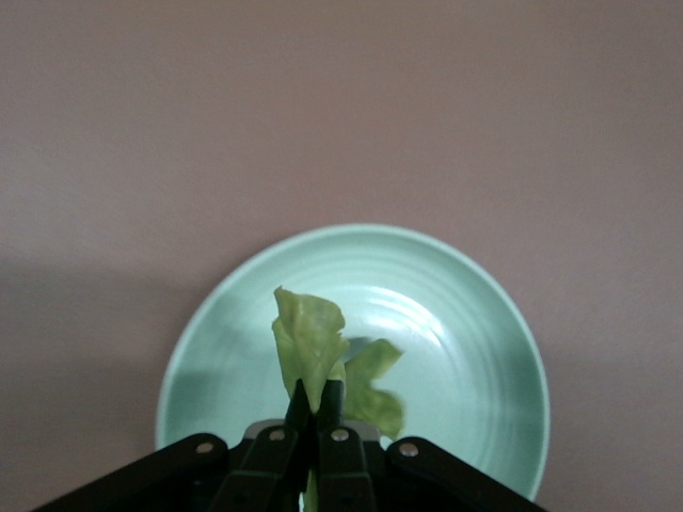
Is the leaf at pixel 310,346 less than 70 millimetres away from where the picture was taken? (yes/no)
no
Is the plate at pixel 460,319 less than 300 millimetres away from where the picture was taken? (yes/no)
yes
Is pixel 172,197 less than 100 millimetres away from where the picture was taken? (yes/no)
no
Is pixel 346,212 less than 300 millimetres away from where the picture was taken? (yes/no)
yes
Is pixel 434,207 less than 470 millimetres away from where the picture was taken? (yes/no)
yes
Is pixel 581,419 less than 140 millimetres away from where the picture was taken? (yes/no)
no
